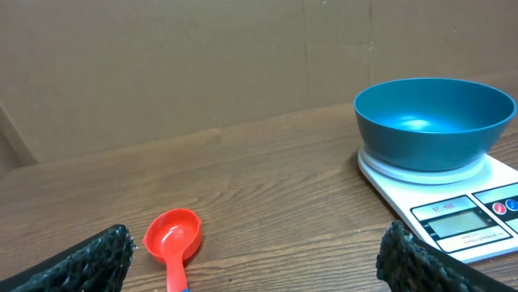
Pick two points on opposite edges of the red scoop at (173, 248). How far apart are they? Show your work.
Actual span: about 6.0 cm
Opposite edges: (143, 240), (193, 254)
Apparent span = sqrt((193 - 143)^2 + (254 - 240)^2) = 52 px
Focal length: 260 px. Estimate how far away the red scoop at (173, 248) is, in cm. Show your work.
Distance from the camera = focal length * actual span / apparent span = 260 * 6.0 / 52 = 30.0 cm
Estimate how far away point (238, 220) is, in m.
0.342
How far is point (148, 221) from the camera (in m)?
0.370
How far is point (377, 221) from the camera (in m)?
0.304
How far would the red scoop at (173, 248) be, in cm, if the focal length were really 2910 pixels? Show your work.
Distance from the camera = focal length * actual span / apparent span = 2910 * 6.0 / 52 = 335.8 cm
